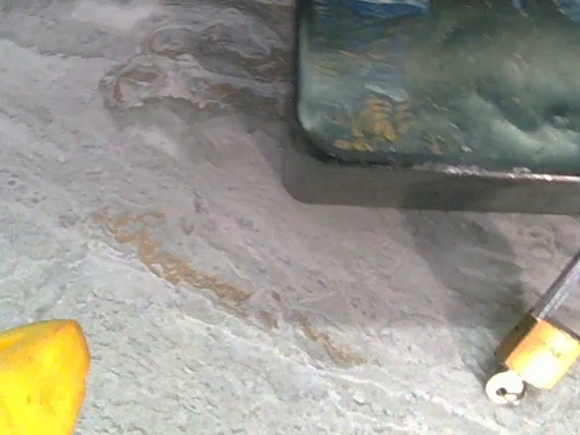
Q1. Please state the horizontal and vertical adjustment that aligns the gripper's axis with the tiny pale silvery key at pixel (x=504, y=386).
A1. right by 6.9 cm, then down by 11.3 cm

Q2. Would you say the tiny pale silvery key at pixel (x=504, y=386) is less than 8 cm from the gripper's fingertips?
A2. no

